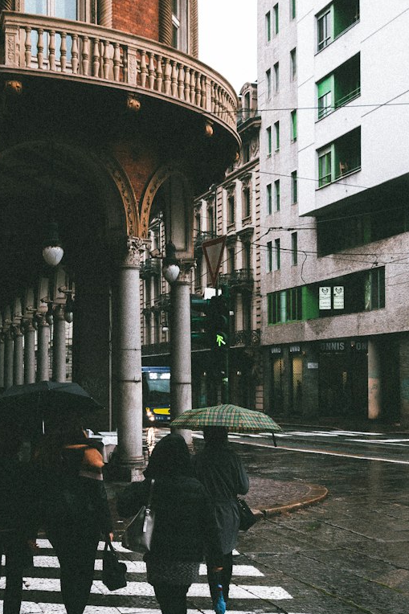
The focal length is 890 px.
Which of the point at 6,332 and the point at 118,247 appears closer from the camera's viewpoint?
the point at 118,247

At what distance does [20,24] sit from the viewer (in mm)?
14103

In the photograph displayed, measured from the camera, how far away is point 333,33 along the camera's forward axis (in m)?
41.7

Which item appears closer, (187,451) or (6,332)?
(187,451)

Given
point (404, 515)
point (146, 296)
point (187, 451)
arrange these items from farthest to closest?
point (146, 296) > point (404, 515) > point (187, 451)

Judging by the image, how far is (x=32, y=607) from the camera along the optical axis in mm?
7600

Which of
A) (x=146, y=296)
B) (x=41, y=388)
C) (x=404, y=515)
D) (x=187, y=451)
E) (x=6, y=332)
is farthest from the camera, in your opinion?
(x=146, y=296)

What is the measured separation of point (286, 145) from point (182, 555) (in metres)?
44.2

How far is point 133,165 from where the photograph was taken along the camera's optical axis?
1610cm

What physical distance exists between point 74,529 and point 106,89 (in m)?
9.93

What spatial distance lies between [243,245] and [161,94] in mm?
39891

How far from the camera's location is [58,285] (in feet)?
82.2

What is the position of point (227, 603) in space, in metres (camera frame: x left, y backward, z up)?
(-0.21, -7.70, -2.62)

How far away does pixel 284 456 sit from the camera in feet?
74.6

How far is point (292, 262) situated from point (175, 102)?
107ft

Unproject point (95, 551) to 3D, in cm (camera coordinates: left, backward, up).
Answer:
(77, -618, -174)

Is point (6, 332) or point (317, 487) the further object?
point (6, 332)

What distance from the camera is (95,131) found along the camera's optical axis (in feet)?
51.1

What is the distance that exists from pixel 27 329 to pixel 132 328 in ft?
46.3

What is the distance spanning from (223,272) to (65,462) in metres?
50.4

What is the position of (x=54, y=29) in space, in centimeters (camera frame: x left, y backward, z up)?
(238, -1430, 437)

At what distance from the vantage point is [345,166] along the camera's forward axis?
133ft

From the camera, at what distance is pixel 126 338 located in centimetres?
1589
